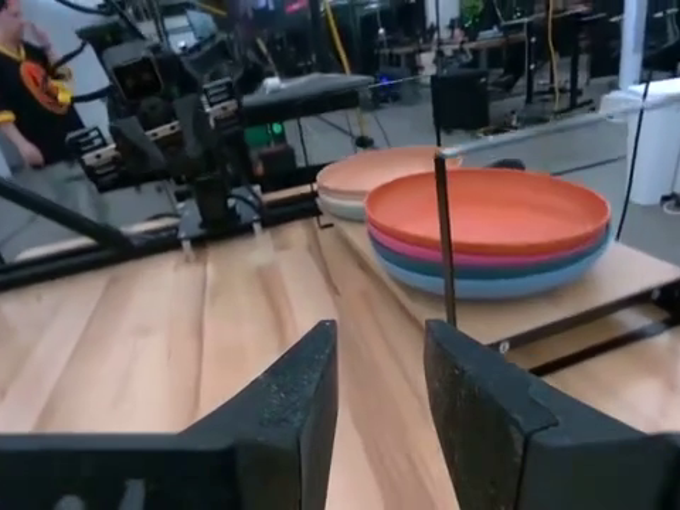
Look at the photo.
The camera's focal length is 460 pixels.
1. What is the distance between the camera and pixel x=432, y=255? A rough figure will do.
Looks like 33 centimeters.
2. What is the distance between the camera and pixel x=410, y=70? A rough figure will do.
Looks like 446 centimeters.
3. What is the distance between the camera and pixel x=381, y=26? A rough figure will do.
Looks like 444 centimeters.
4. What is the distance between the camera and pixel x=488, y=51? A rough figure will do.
Looks like 376 centimeters.
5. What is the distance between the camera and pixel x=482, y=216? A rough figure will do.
Looks like 43 centimeters.
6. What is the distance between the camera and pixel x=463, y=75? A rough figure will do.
Looks like 340 centimeters.
